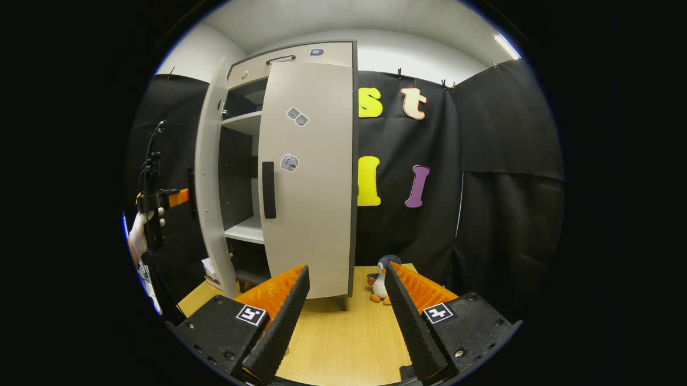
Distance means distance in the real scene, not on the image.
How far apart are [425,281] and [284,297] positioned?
9.9 centimetres

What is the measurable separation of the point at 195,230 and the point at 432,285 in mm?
1199

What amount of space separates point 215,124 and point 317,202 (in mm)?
510

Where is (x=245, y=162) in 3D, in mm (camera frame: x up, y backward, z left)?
(174, -728, 459)

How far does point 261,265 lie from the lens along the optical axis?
2.159ft

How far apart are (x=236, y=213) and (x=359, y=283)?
666 millimetres

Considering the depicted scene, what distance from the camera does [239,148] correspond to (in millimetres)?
661

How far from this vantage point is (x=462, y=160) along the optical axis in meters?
0.969

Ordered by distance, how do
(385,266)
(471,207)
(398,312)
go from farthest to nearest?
1. (471,207)
2. (385,266)
3. (398,312)

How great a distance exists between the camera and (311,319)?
1.537 feet

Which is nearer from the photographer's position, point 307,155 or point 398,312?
point 398,312

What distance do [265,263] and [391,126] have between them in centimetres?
107.0

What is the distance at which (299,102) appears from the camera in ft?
1.352

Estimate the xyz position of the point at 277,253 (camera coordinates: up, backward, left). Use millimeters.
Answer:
(-198, -465, 196)

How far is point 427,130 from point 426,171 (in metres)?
0.309

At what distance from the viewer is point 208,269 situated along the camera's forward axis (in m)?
0.536

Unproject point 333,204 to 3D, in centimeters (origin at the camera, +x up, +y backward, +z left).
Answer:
(-3.4, -46.6, 2.7)

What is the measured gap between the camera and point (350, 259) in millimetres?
495

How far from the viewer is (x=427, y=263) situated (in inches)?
41.62

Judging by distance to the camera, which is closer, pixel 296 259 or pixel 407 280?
pixel 407 280

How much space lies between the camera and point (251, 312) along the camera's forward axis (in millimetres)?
57

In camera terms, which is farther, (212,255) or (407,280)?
(212,255)

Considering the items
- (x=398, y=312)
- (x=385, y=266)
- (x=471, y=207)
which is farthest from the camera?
(x=471, y=207)
